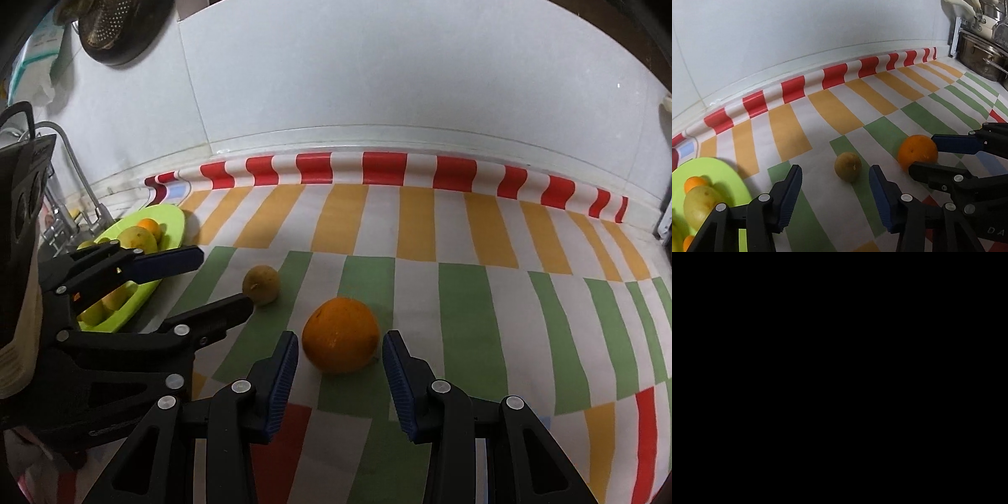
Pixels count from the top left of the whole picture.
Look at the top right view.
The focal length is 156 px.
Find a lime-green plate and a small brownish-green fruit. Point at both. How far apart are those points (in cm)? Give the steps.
Lime-green plate: at (718, 171), depth ~ 13.6 cm
Small brownish-green fruit: at (848, 165), depth ~ 13.3 cm
Gap across the image ~ 14.6 cm
Depth gap = 13.6 - 13.3 = 0.3 cm
Straight-line distance = sqrt(gap across the image**2 + depth gap**2) = sqrt(14.6**2 + 0.3**2) = 14.6 cm
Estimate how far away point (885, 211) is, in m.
0.074
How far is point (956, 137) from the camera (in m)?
0.115
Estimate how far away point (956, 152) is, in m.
0.118
